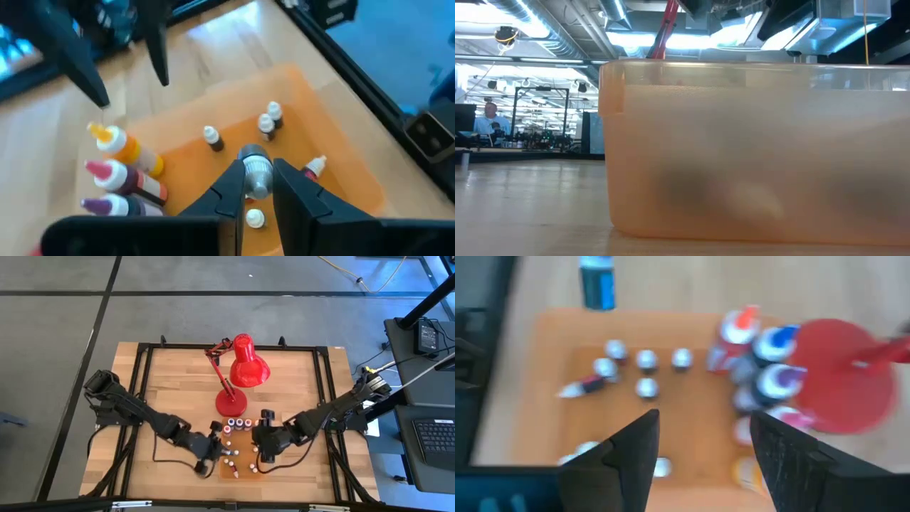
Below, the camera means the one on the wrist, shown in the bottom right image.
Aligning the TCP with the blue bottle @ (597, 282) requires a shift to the left.
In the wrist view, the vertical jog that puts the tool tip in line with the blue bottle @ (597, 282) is 6 centimetres up.
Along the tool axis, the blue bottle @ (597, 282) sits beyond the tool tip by 4 centimetres.
